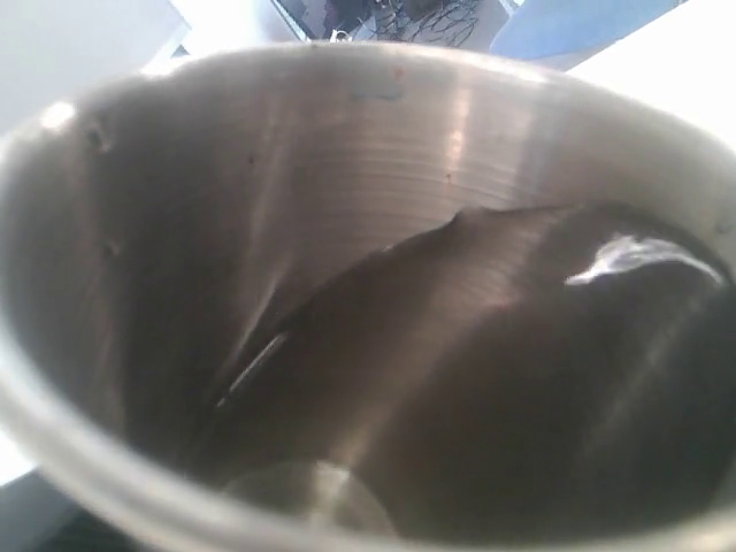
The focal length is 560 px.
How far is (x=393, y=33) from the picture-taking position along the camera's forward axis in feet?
7.341

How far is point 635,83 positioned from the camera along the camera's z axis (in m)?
0.485

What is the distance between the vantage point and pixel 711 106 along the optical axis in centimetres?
41.9

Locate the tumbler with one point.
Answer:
[368,289]

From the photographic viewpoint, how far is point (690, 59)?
1.536 feet

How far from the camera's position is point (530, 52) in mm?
1160

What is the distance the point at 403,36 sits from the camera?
2205mm

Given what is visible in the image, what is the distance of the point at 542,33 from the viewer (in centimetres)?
114.1
